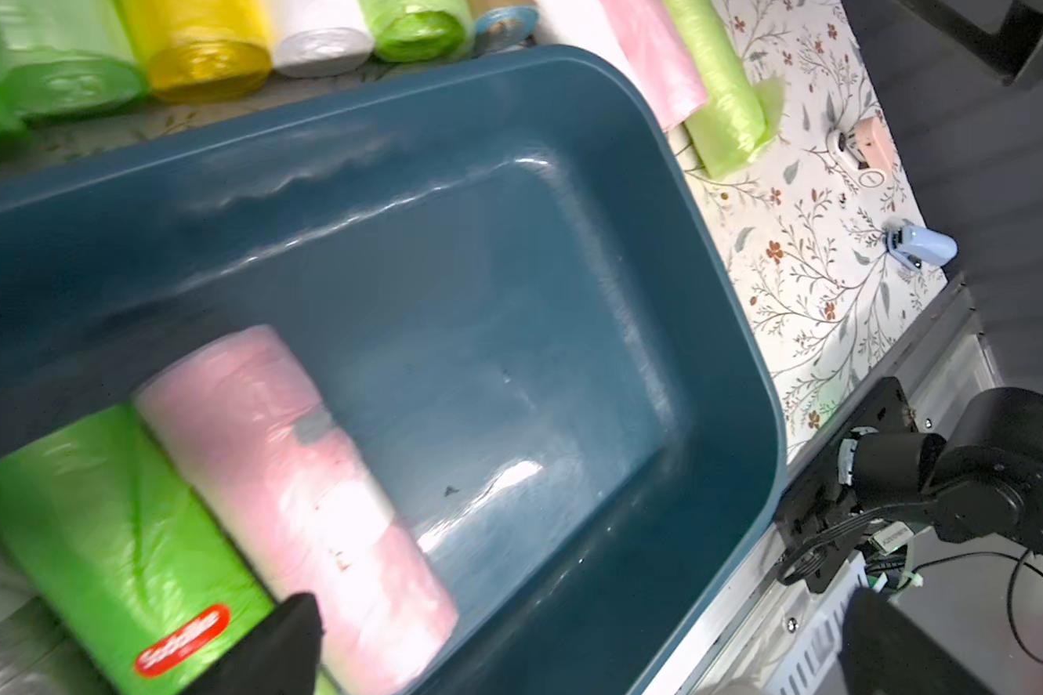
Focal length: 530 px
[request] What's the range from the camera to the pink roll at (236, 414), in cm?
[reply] Measured from the camera, the pink roll at (236, 414) is 17.4 cm away.
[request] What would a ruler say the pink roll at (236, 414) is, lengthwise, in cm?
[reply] Based on the photo, the length of the pink roll at (236, 414) is estimated at 12.9 cm.
